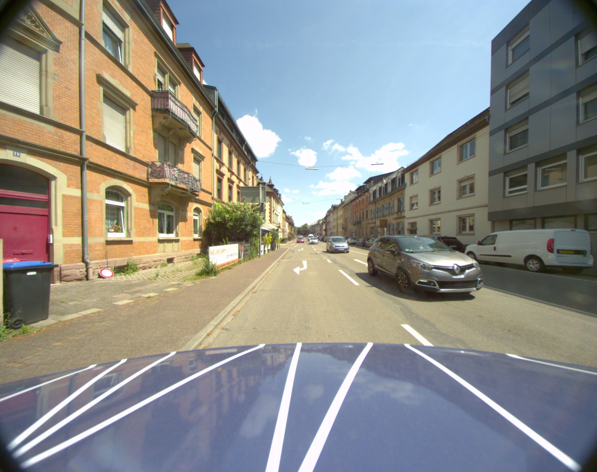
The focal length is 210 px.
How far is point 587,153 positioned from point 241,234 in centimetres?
1845

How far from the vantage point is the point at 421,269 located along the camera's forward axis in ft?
16.9

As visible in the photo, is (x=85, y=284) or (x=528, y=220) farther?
(x=528, y=220)

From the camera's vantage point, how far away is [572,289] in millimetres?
6430

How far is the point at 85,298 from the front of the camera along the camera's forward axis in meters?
5.55

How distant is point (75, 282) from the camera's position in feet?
21.2

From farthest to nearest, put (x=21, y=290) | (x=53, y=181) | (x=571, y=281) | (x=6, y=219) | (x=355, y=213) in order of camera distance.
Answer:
(x=355, y=213) > (x=571, y=281) > (x=53, y=181) > (x=6, y=219) > (x=21, y=290)

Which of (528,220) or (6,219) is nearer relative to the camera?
(6,219)

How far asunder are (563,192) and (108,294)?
1938cm

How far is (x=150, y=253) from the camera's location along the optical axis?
9798 mm

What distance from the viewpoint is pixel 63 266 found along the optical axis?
20.6 ft

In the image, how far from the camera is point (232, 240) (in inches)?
621

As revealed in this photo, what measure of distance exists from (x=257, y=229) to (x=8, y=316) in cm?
1175

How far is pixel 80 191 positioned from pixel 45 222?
4.12 ft

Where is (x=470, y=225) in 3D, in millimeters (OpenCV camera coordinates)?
(13811, -1013, 16946)

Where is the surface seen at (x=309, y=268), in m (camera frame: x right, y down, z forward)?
(0.53, 1.61, 11.34)

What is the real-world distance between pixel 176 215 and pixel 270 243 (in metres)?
9.75

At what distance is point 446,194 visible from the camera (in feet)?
63.3

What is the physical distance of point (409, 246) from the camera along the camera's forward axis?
23.6 ft

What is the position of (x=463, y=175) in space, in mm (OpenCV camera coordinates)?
(13570, -5226, 17423)

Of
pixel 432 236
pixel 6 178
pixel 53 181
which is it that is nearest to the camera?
pixel 53 181

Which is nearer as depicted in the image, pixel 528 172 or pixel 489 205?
pixel 528 172

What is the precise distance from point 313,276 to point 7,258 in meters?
9.00
